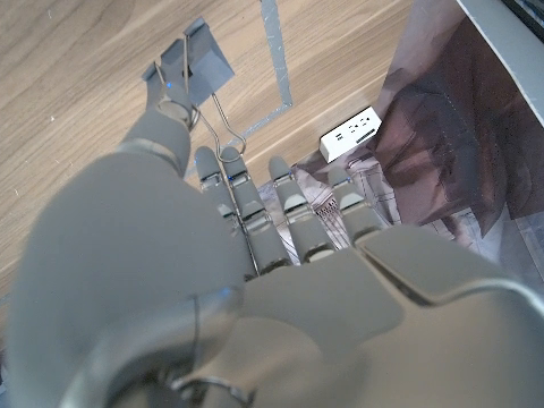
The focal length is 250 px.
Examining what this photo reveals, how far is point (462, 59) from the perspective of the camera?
24.35 inches

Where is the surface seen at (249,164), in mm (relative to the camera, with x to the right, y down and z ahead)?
(-51, -80, 562)

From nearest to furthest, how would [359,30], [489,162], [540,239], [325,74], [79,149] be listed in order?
1. [79,149]
2. [359,30]
3. [325,74]
4. [540,239]
5. [489,162]

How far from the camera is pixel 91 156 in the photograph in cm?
31.2

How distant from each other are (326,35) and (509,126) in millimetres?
487

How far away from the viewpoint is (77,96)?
24.1cm

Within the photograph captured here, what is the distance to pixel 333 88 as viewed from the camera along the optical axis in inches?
18.78

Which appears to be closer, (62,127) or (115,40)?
(115,40)

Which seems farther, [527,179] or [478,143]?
[478,143]

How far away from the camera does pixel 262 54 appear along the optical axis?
32.1 cm

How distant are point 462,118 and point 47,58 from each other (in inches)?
30.70

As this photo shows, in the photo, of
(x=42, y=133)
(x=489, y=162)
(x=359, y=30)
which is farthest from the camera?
(x=489, y=162)

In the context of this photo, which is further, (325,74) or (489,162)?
(489,162)

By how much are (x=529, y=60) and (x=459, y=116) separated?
4.017 ft

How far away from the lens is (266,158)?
0.580 meters

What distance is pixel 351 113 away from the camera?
2.026 ft

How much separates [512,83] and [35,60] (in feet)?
2.581

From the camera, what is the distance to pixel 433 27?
2.102 feet

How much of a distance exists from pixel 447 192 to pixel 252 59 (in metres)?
0.572

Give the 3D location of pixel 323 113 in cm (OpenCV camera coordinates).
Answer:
(10.7, -17.4, 54.1)

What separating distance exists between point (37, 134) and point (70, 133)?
0.092 feet

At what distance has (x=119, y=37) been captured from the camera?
0.721 ft

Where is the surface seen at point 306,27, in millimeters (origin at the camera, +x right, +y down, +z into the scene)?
(42, -202, 323)
